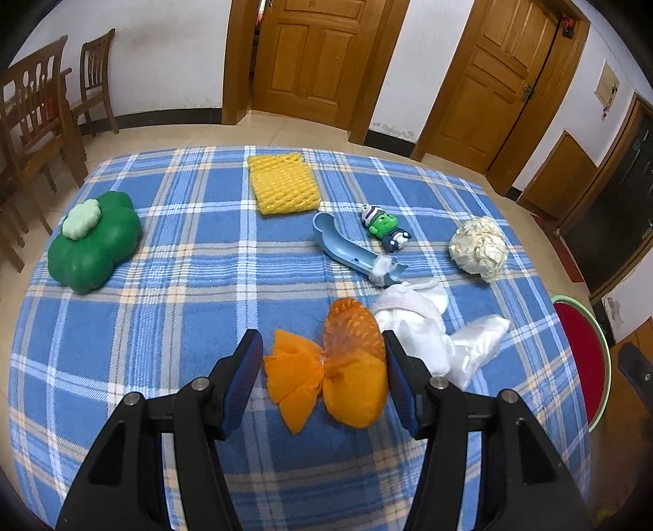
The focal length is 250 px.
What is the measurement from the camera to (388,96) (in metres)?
1.23

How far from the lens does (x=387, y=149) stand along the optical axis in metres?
1.54

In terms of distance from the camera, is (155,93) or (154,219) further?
(155,93)

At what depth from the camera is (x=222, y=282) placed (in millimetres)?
153

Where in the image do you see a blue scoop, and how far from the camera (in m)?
[342, 245], 0.178 m

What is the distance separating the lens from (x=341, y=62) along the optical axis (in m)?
1.24

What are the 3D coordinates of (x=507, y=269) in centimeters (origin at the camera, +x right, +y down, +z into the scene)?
(20.3, 0.0, 22.3)

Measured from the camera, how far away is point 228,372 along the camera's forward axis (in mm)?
83

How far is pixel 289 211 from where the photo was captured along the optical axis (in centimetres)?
19.5

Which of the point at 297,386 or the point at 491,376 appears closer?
the point at 297,386

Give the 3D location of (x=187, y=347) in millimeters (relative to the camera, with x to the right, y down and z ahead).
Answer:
(-78, 44, 124)

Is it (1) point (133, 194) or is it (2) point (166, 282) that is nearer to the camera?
(2) point (166, 282)

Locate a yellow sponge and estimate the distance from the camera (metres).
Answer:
[282,187], 0.195 metres

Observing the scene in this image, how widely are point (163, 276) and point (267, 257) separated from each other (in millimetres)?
75

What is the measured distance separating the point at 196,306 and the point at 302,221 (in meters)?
0.10

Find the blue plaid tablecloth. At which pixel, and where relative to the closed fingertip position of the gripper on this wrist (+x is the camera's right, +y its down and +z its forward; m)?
(183, 286), offset (-0.091, -0.024, 0.015)

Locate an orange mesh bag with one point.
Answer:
[346, 368]

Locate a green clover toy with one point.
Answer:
(93,241)

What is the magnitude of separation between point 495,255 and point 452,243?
4.3cm

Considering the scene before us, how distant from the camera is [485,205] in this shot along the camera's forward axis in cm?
29.7

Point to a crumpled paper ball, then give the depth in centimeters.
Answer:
(480, 248), 17.6 centimeters

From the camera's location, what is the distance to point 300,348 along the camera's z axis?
12.5 cm

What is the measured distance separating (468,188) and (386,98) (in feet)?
4.36
